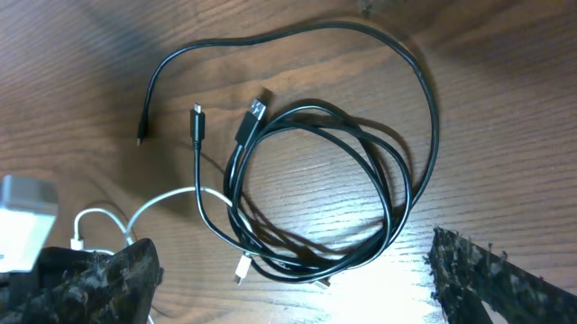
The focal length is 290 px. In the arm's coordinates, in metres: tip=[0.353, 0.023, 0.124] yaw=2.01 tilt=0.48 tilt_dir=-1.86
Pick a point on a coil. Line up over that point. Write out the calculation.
Coil: pixel (388, 214)
Spot straight below the gripper: (351, 188)
Offset right in the picture ≈ 0.026 m
Offset up in the picture ≈ -0.015 m
Picture right, in the arm's axes = (cos(yaw), sin(yaw)) = (cos(2.01), sin(2.01)) = (-0.425, 0.905)
Picture up, in the arm's axes = (-sin(yaw), cos(yaw)) = (-0.905, -0.425)
Move = offset right × picture right + offset up × picture up = 0.026 × (-0.425, 0.905) + (-0.015) × (-0.905, -0.425) = (0.003, 0.030) m
Target = tip + move = (0.353, 0.023) + (0.003, 0.030) = (0.356, 0.053) m
Distance to move = √(0.003² + 0.030²) = 0.030 m
Already lined up (within 0.02 m)? 0.030 ≥ 0.02, so no
